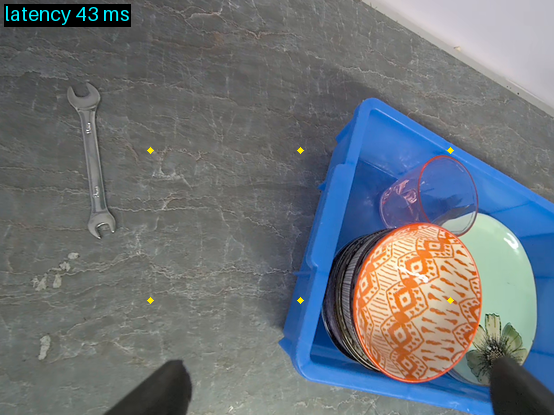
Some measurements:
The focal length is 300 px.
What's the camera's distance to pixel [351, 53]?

41.4 cm

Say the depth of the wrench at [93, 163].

31.7 cm

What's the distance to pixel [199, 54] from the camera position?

36.1 cm

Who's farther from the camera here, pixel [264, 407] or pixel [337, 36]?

pixel [337, 36]

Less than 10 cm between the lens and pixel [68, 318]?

no

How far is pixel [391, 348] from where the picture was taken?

25.1 cm

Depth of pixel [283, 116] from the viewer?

37.3 cm

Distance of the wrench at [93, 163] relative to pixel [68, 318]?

12.8 cm

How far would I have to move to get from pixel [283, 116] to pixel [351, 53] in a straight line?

14.3 cm

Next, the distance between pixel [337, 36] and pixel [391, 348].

37.4 cm

